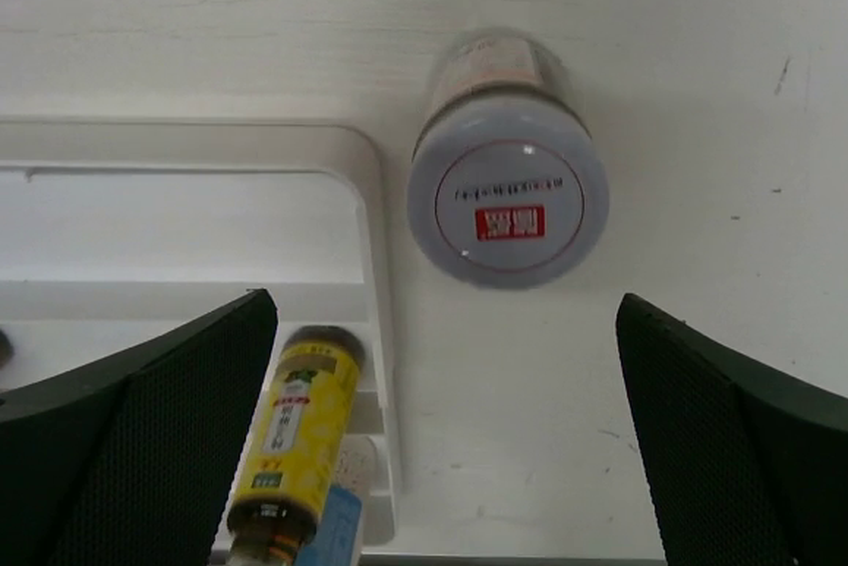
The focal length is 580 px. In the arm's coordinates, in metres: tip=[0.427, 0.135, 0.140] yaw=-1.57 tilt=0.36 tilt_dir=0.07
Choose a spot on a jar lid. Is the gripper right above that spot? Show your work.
Jar lid: pixel (508, 186)
Spot straight below the gripper: (451, 242)
Offset right in the image ≈ 0.017 m
Offset up in the image ≈ 0.019 m
Image right, in the arm's axes = (cos(yaw), sin(yaw)) = (cos(-1.57), sin(-1.57)) = (0.001, -1.000)
Image up, in the arm's axes = (-sin(yaw), cos(yaw)) = (1.000, 0.001)
Move = offset right · image right + offset up · image up = 0.017 · (0.001, -1.000) + 0.019 · (1.000, 0.001) = (0.019, -0.017) m
Target = tip + move = (0.427, 0.135) + (0.019, -0.017) = (0.446, 0.118) m
Length of the move = √(0.019² + (-0.017)²) = 0.025 m
Lined up (within 0.02 m)? 0.025 ≥ 0.02, so no
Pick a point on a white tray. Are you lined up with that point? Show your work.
White tray: pixel (138, 226)
Spot straight below the gripper: (451, 242)
Offset right in the image ≈ -0.157 m
Offset up in the image ≈ -0.044 m (measured parallel to the ground, though from here the point appears above the landing spot)
Image right, in the arm's axes = (cos(yaw), sin(yaw)) = (cos(-1.57), sin(-1.57)) = (0.001, -1.000)
Image up, in the arm's axes = (-sin(yaw), cos(yaw)) = (1.000, 0.001)
Move = offset right · image right + offset up · image up = -0.157 · (0.001, -1.000) + (-0.044) · (1.000, 0.001) = (-0.044, 0.157) m
Target = tip + move = (0.427, 0.135) + (-0.044, 0.157) = (0.383, 0.292) m
Length of the move = √((-0.044)² + 0.157²) = 0.163 m
Lined up (within 0.02 m)? 0.163 ≥ 0.02, so no
